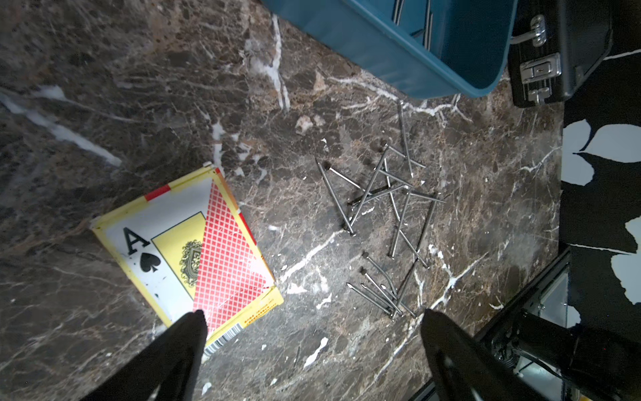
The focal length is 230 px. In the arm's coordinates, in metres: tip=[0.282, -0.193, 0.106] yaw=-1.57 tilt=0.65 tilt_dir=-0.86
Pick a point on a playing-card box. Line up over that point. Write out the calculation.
Playing-card box: at (179, 241)
Where the gripper would land: (263, 266)
Gap right in the image ~ -0.050 m
Gap up in the image ~ 0.023 m
Image right, in the arm's axes = (cos(yaw), sin(yaw)) = (cos(-1.57), sin(-1.57)) = (0.001, -1.000)
Image up, in the arm's axes = (-sin(yaw), cos(yaw)) = (1.000, 0.001)
Move = gap right * image right + gap up * image up = -0.050 * (0.001, -1.000) + 0.023 * (1.000, 0.001) = (0.023, 0.050) m
Target = tip + move = (0.282, -0.193) + (0.023, 0.050) = (0.305, -0.143) m
Length of the move = sqrt(0.023**2 + 0.050**2) = 0.055 m
Lined up before the move (within 0.02 m)? 0.055 >= 0.02, so no
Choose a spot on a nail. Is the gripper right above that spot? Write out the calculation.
Nail: at (321, 169)
Where the gripper would land: (263, 266)
Gap right in the image ~ 0.056 m
Gap up in the image ~ 0.065 m
Image right, in the arm's axes = (cos(yaw), sin(yaw)) = (cos(-1.57), sin(-1.57)) = (0.001, -1.000)
Image up, in the arm's axes = (-sin(yaw), cos(yaw)) = (1.000, 0.001)
Move = gap right * image right + gap up * image up = 0.056 * (0.001, -1.000) + 0.065 * (1.000, 0.001) = (0.065, -0.056) m
Target = tip + move = (0.282, -0.193) + (0.065, -0.056) = (0.347, -0.249) m
Length of the move = sqrt(0.065**2 + (-0.056)**2) = 0.086 m
Lined up (within 0.02 m)? 0.086 >= 0.02, so no
